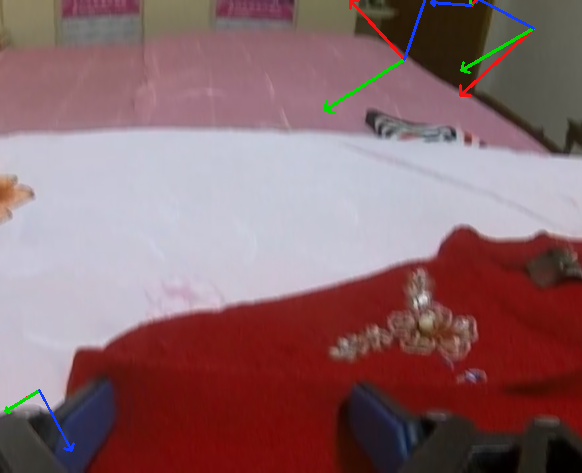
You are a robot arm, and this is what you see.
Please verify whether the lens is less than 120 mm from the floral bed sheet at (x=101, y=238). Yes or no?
No.

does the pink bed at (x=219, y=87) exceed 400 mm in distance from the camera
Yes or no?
Yes.

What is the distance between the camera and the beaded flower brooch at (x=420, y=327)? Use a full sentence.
The beaded flower brooch at (x=420, y=327) sits 190 mm from the camera.

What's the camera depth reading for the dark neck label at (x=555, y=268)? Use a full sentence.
The z-distance from the camera to the dark neck label at (x=555, y=268) is 235 mm.

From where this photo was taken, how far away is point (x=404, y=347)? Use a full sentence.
Point (x=404, y=347) is at a depth of 180 mm.

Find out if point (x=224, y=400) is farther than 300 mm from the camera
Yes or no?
No.

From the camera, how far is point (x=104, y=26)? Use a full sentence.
In this image, the depth of point (x=104, y=26) is roughly 2091 mm.

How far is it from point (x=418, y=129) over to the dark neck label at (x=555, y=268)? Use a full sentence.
The segment joining point (x=418, y=129) and the dark neck label at (x=555, y=268) has a length of 839 mm.

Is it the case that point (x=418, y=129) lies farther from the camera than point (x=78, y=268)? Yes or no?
Yes.

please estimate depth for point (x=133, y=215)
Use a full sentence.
The camera sees point (x=133, y=215) at a depth of 229 mm.

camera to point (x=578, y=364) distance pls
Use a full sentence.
The z-distance from the camera to point (x=578, y=364) is 182 mm.

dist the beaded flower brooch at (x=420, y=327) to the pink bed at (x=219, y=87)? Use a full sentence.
distance from the beaded flower brooch at (x=420, y=327) to the pink bed at (x=219, y=87) is roughly 1005 mm

